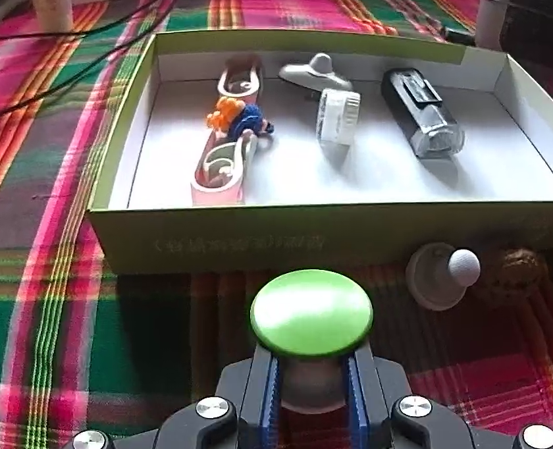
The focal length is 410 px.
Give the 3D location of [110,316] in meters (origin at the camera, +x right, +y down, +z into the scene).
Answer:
(-0.062, 0.034, 0.139)

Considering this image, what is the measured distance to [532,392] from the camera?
0.122m

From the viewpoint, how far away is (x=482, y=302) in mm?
147

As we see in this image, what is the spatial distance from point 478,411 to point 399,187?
4.30 inches

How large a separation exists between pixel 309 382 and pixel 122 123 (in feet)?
0.424

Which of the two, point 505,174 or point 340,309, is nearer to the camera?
point 340,309

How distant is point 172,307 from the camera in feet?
0.469

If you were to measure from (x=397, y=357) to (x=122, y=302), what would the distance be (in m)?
0.102

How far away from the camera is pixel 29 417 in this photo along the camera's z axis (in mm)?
110

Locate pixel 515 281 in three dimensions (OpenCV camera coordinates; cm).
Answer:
(8.8, 2.1, 13.1)

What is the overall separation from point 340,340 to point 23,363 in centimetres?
11.5

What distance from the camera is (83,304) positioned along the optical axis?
141mm

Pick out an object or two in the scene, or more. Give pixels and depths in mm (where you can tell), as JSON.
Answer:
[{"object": "white cap", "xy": [338, 114], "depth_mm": 187}, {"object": "open box", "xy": [344, 232], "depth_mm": 139}, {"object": "pink clip", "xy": [222, 166], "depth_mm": 170}, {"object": "black-and-clear torch", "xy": [423, 114]}, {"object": "green-topped knob", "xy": [311, 313], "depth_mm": 103}]

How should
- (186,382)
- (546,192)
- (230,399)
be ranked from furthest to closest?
(546,192) > (186,382) > (230,399)

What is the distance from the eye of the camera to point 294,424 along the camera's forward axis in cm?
11.7

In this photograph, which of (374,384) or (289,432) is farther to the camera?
(289,432)

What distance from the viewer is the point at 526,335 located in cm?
13.8

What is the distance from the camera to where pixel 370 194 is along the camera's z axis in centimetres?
18.3
